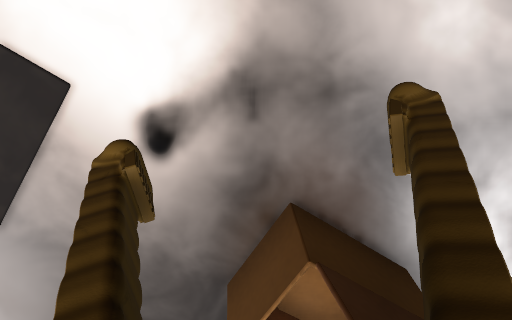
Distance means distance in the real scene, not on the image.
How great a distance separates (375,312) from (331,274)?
0.03 meters

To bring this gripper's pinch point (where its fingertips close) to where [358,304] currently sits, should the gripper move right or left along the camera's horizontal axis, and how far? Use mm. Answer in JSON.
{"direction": "right", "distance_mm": 47}

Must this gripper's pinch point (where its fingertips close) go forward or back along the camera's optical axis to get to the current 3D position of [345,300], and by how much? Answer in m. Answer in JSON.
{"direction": "back", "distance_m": 0.039}

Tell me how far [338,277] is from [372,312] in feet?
0.09

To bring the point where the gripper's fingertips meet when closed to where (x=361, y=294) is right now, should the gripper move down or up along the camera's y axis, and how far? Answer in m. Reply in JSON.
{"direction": "down", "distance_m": 0.084}

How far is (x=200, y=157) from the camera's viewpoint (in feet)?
0.92

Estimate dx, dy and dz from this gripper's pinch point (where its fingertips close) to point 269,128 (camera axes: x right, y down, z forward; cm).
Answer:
(0.4, -1.2, 4.2)

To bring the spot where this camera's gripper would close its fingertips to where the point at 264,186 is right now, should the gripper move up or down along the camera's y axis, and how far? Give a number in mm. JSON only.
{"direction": "down", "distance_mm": 29}

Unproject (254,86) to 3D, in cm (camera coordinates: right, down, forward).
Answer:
(-0.1, -4.9, 26.4)

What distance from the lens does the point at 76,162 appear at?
10.85 inches

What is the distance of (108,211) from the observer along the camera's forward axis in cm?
15.6

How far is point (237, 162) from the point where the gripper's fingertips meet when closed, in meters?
0.06

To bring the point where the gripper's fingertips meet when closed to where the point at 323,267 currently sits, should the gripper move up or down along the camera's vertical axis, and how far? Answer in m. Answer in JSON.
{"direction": "down", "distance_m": 0.070}

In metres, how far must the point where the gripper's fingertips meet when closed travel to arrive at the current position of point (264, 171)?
0.06

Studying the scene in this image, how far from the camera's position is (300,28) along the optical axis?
9.95 inches

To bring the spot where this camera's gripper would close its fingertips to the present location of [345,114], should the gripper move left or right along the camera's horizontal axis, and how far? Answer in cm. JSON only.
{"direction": "right", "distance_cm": 5.7}

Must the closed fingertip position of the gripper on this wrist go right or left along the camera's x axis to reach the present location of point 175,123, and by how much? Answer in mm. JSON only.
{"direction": "left", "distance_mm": 60}

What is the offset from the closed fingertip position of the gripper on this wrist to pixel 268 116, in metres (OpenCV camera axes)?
(0.004, -0.020, 0.039)

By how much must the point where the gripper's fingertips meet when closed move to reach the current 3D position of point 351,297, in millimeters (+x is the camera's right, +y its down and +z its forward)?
(44, 81, -30)

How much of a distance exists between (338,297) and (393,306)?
2.40 inches
